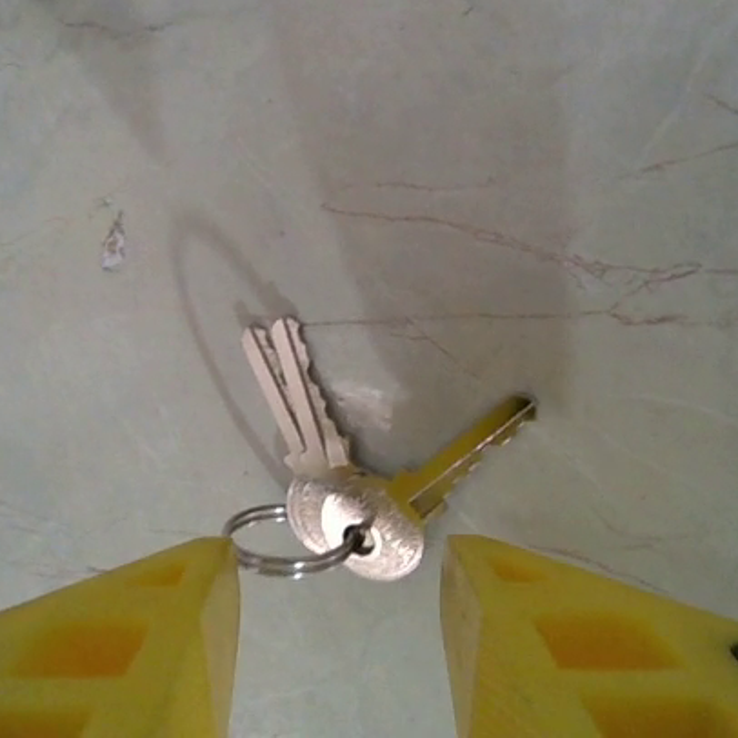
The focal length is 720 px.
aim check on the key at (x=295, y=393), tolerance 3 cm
Yep.

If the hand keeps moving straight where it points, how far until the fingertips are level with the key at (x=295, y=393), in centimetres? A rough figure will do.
3

